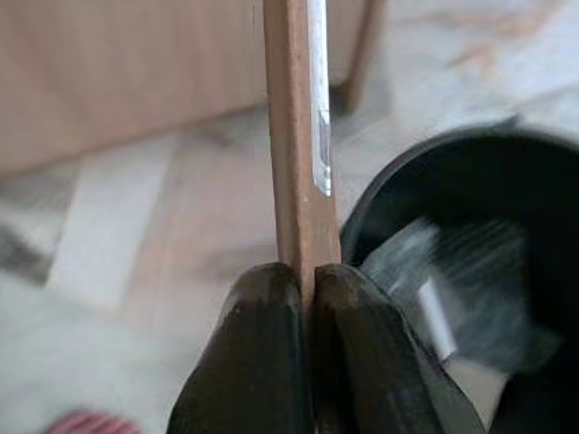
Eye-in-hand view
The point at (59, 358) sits 68.6 centimeters from the camera.
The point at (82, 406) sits 67.2 centimeters from the camera.
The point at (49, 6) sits 47.3 centimeters from the camera.
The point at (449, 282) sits 63.1 centimeters from the camera.
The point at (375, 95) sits 79.7 centimeters from the camera.
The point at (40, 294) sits 70.9 centimeters from the camera.
